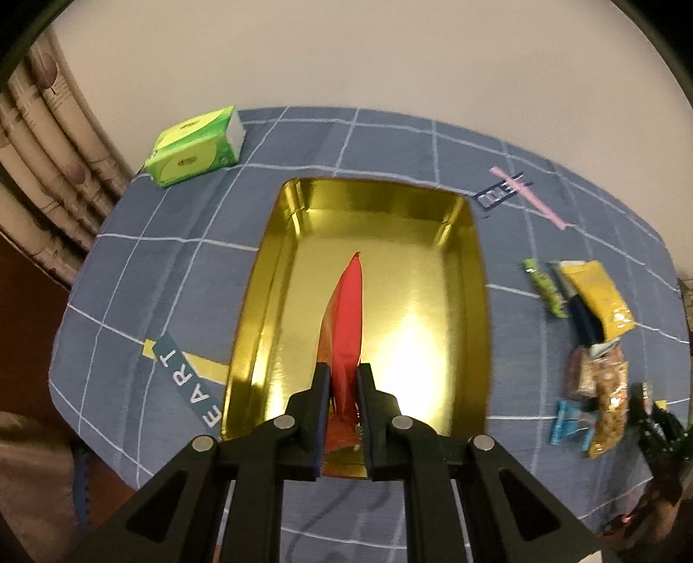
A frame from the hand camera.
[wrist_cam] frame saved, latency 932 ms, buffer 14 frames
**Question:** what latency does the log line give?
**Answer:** 932 ms

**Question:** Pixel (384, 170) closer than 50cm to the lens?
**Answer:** yes

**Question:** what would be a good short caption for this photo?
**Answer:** gripper holding a packet over a tray

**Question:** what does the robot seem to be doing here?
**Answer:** moving a packet into or out of the tray

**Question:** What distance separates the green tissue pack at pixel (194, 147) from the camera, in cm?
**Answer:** 26.6

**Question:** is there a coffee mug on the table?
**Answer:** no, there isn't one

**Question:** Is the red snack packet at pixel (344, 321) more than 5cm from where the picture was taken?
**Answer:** yes

